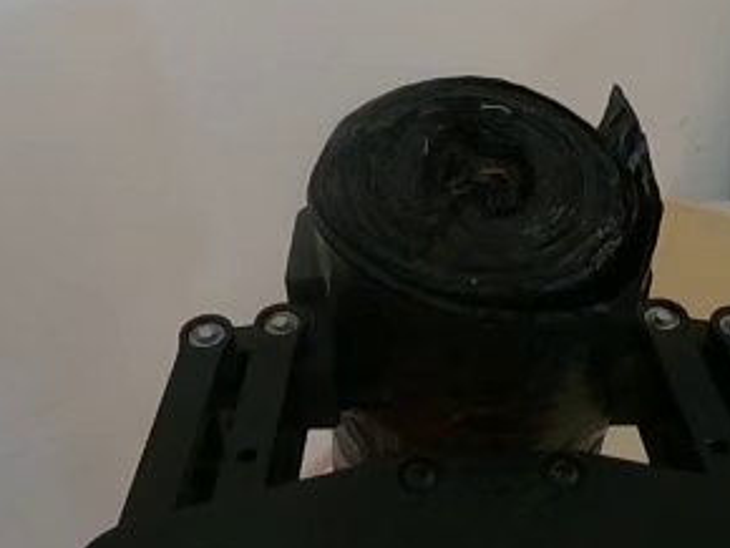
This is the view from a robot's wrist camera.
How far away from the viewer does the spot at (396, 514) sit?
It's 0.118 meters away.
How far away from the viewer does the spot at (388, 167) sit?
It's 0.152 meters away.
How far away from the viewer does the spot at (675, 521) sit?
It's 0.110 meters away.
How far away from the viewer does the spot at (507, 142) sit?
It's 0.153 meters away.
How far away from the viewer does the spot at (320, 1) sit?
It's 0.300 meters away.
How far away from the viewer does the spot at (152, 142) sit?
It's 0.265 meters away.
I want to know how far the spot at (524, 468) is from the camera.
It's 0.121 meters away.
